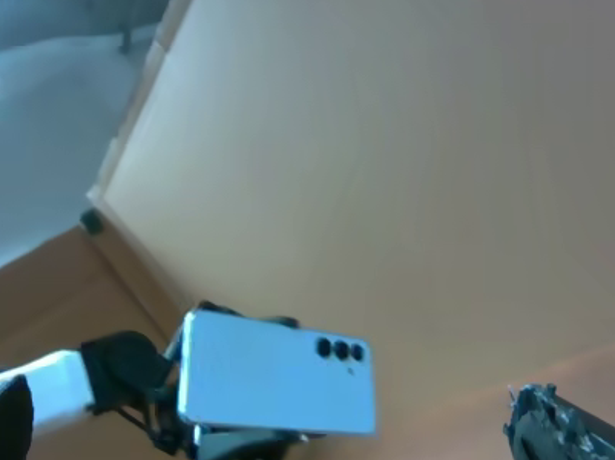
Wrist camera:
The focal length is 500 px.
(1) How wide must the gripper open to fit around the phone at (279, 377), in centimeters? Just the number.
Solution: 6.7
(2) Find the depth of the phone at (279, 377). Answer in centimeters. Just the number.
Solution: 33.0
